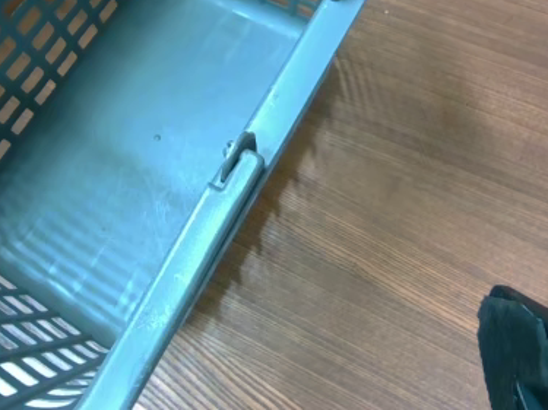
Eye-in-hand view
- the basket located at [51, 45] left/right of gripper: Left
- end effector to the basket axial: 0.374 metres
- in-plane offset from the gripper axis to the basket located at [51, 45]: Left 0.173 metres; down 0.037 metres
